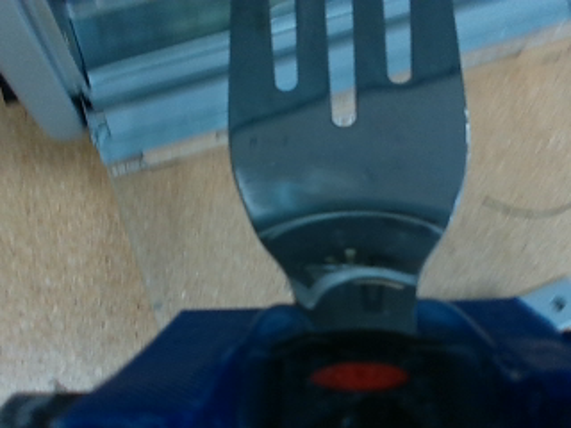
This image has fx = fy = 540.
What's the camera depth reading for the spot at pixel (25, 40)?
a. 6.9 cm b. 4.0 cm c. 20.3 cm d. 11.8 cm
c
Give me the depth of the spot at pixel (56, 120).
a. 24.9 cm b. 39.8 cm
a
Let me know the depth of the spot at pixel (536, 148).
a. 37.2 cm b. 22.4 cm
a
Compute the depth difference, the spot at pixel (502, 243) minus the spot at pixel (152, 59).
a. 36.5 cm b. 17.9 cm c. 8.8 cm d. 74.5 cm
c
From where this photo was taken, how far away is the spot at pixel (141, 56)?
a. 14.1 cm b. 26.2 cm c. 48.7 cm d. 90.5 cm
b
Check whether the distance from the camera to the spot at pixel (9, 63) is below 40 cm.
a. Yes b. No
a
What's the 3D distance the spot at pixel (536, 148) to the spot at pixel (56, 120)?
a. 29.8 cm b. 2.9 cm c. 13.6 cm d. 6.3 cm
a
